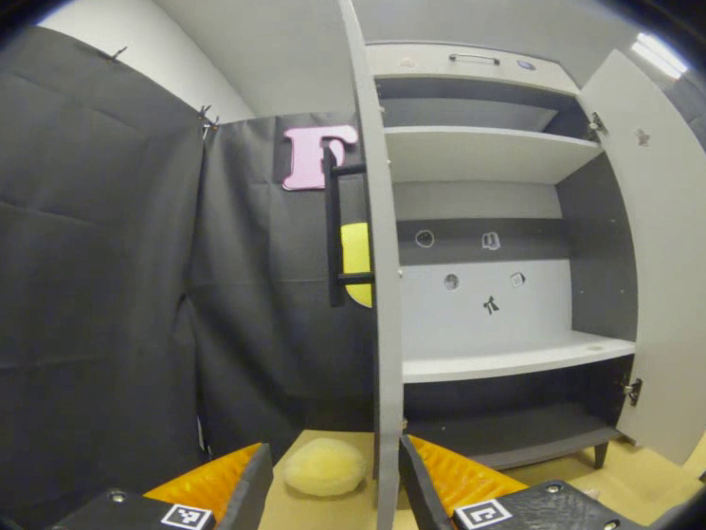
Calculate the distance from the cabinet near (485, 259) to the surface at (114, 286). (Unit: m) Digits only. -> 0.988
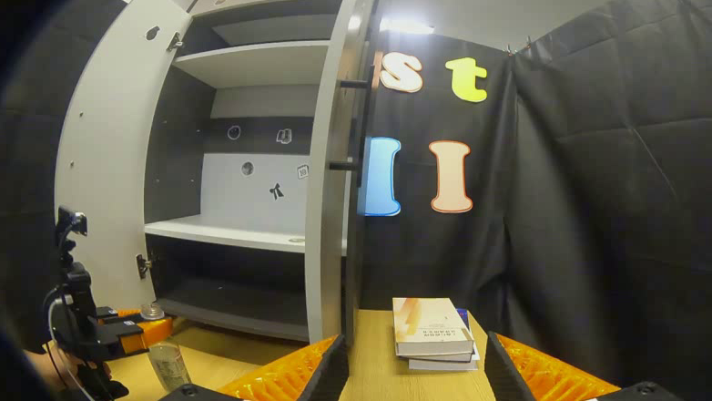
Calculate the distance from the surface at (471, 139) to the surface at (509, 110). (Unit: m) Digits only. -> 0.265
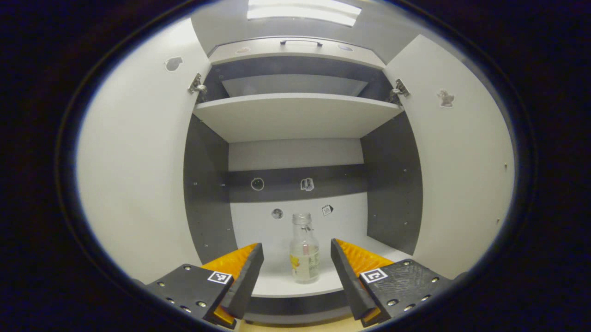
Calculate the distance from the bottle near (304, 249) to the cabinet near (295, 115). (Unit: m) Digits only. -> 0.345
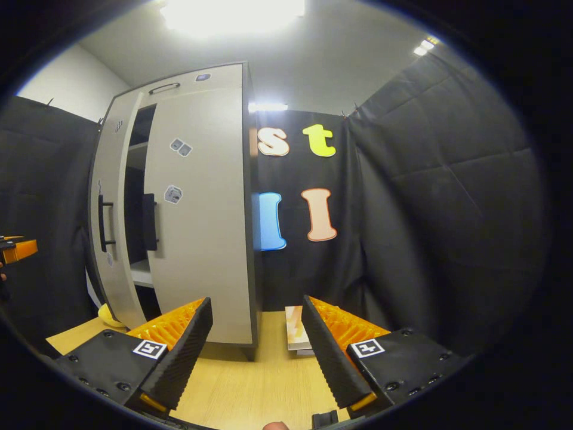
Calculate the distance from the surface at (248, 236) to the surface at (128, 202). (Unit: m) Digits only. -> 0.606
